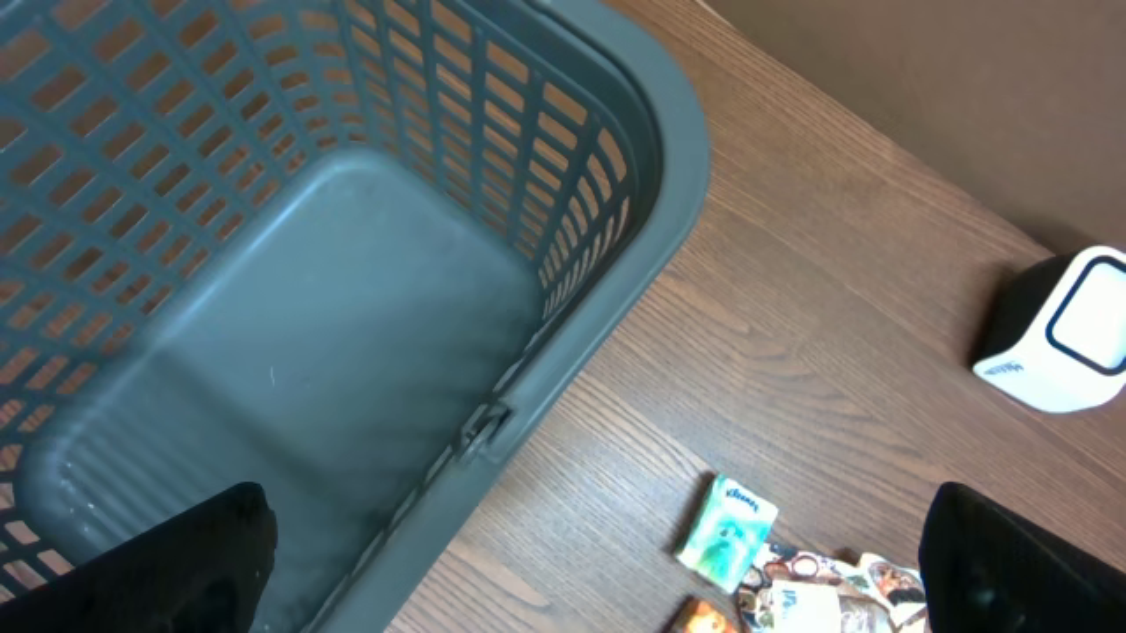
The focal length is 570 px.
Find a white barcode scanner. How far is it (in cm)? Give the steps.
Pixel: (1052, 343)
Endpoints: (1049, 259), (1049, 412)
Apparent span = 412 - 259 = 153 px
Real span ≈ 13.4 cm
Distance from the camera = focal length · real span / apparent span = 570 · 13.4 / 153 = 49.9 cm
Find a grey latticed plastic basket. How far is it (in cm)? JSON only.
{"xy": [354, 196], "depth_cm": 46.7}
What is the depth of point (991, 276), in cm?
54.5
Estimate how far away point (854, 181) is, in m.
0.554
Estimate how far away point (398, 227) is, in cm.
46.6
